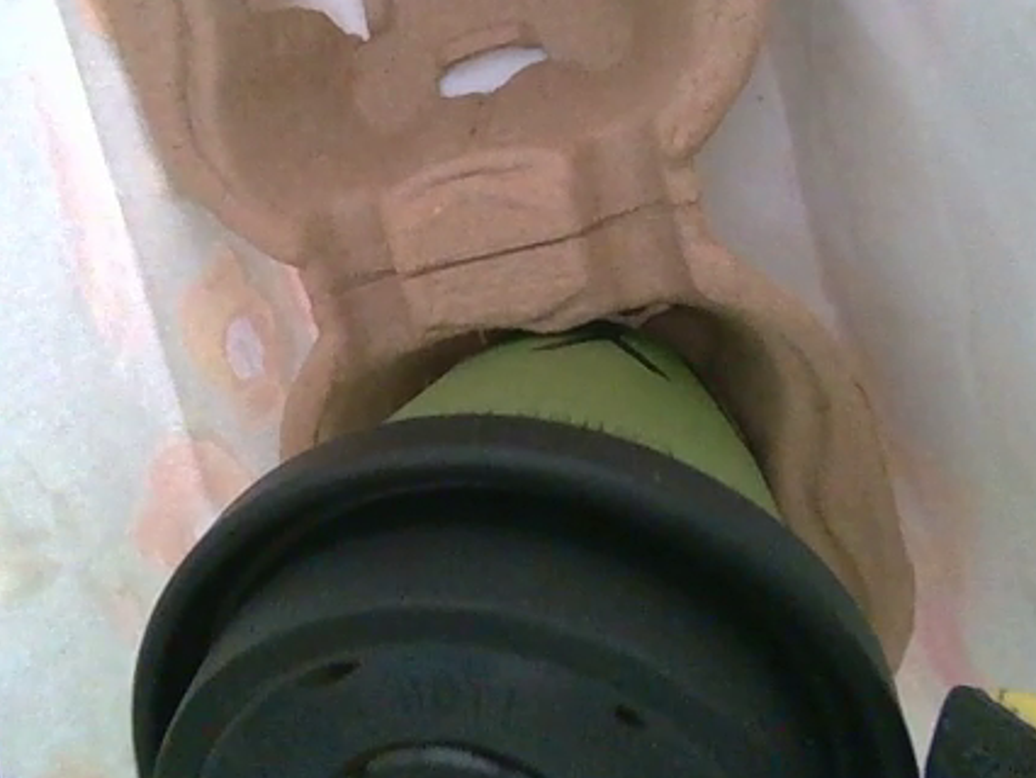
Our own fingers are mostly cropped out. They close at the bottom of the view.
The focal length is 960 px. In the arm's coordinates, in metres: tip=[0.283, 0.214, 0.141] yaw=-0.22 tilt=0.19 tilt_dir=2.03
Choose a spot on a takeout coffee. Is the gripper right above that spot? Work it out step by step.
Takeout coffee: pixel (528, 723)
Going straight down, the gripper lands at: (458, 745)
Error right in the image ~ 0.007 m
Error up in the image ~ 0.005 m
Image right, in the arm's axes = (cos(yaw), sin(yaw)) = (cos(-0.22), sin(-0.22)) = (0.976, -0.218)
Image up, in the arm's axes = (-sin(yaw), cos(yaw)) = (0.218, 0.976)
Move = error right * image right + error up * image up = 0.007 * (0.976, -0.218) + 0.005 * (0.218, 0.976) = (0.008, 0.003) m
Goal = tip + move = (0.283, 0.214) + (0.008, 0.003) = (0.291, 0.217) m
Length of the move = sqrt(0.008**2 + 0.003**2) = 0.009 m
Lined up (within 0.02 m)? 0.009 < 0.02, so yes
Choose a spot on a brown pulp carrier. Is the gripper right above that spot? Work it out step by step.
Brown pulp carrier: pixel (431, 66)
Going straight down, the gripper lands at: (458, 745)
Error right in the image ~ -0.020 m
Error up in the image ~ 0.064 m
Image right, in the arm's axes = (cos(yaw), sin(yaw)) = (cos(-0.22), sin(-0.22)) = (0.976, -0.218)
Image up, in the arm's axes = (-sin(yaw), cos(yaw)) = (0.218, 0.976)
Move = error right * image right + error up * image up = -0.020 * (0.976, -0.218) + 0.064 * (0.218, 0.976) = (-0.006, 0.067) m
Goal = tip + move = (0.283, 0.214) + (-0.006, 0.067) = (0.277, 0.281) m
Length of the move = sqrt((-0.006)**2 + 0.067**2) = 0.067 m
Lined up (within 0.02 m)? 0.067 >= 0.02, so no
